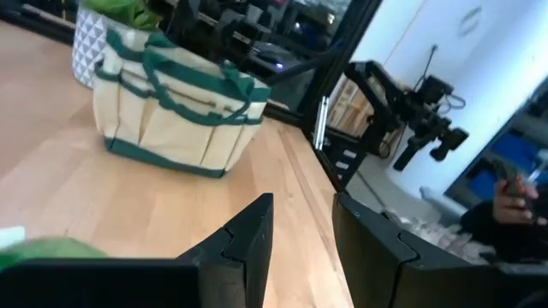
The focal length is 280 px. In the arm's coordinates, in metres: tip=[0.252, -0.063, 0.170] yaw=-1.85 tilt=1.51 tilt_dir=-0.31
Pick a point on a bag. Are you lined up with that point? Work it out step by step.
Bag: at (175, 115)
Where the gripper would land if lowered vertically: below the image
Error right in the image ~ -0.107 m
Error up in the image ~ 0.232 m
Image right, in the arm's axes = (cos(yaw), sin(yaw)) = (cos(-1.85), sin(-1.85)) = (-0.276, -0.961)
Image up, in the arm's axes = (-sin(yaw), cos(yaw)) = (0.961, -0.276)
Move = error right * image right + error up * image up = -0.107 * (-0.276, -0.961) + 0.232 * (0.961, -0.276) = (0.252, 0.039) m
Target = tip + move = (0.252, -0.063) + (0.252, 0.039) = (0.504, -0.024) m
Length of the move = sqrt(0.252**2 + 0.039**2) = 0.255 m
Lined up (within 0.02 m)? 0.255 >= 0.02, so no
